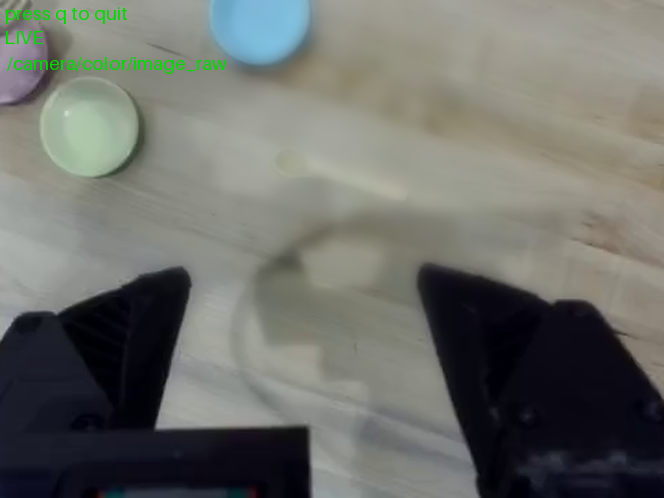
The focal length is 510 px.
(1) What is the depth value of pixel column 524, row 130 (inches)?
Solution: Depth: 16.0 inches.
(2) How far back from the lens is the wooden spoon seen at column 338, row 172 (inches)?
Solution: Depth: 15.9 inches.
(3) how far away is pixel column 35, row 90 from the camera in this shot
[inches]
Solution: 15.6 inches, roughly.
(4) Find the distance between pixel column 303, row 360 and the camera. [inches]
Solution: Roughly 16.1 inches from the viewpoint.
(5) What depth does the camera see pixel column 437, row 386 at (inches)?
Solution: It's 16.2 inches away.
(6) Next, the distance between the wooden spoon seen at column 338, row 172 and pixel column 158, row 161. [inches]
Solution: approx 5.7 inches
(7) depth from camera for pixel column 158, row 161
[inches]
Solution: About 15.8 inches from the camera.
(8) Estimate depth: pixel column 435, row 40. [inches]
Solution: Approximately 15.9 inches.
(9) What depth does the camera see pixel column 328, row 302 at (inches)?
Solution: The depth is 16.1 inches.
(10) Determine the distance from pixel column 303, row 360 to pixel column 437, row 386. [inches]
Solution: Just about 4.3 inches.
